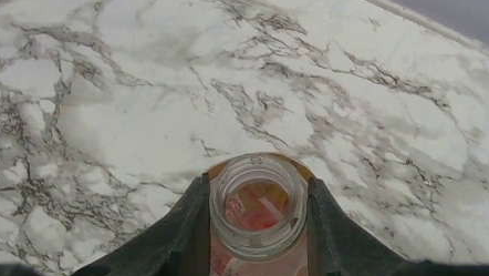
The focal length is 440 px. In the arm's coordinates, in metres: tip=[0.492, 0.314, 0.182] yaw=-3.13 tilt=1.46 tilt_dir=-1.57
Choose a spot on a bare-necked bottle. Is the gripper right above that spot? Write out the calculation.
Bare-necked bottle: pixel (258, 192)
Going straight down, the gripper lands at: (265, 190)
Gap right in the picture ≈ -0.002 m
Gap up in the picture ≈ -0.004 m
Picture right, in the arm's axes = (cos(yaw), sin(yaw)) = (cos(-3.13), sin(-3.13)) = (-1.000, -0.012)
Picture up, in the arm's axes = (-sin(yaw), cos(yaw)) = (0.012, -1.000)
Move = gap right * picture right + gap up * picture up = -0.002 * (-1.000, -0.012) + (-0.004) * (0.012, -1.000) = (0.002, 0.004) m
Goal = tip + move = (0.492, 0.314) + (0.002, 0.004) = (0.494, 0.318) m
Length of the move = sqrt(0.002^2 + 0.004^2) = 0.004 m
Lined up (within 0.02 m)? 0.004 < 0.02, so yes
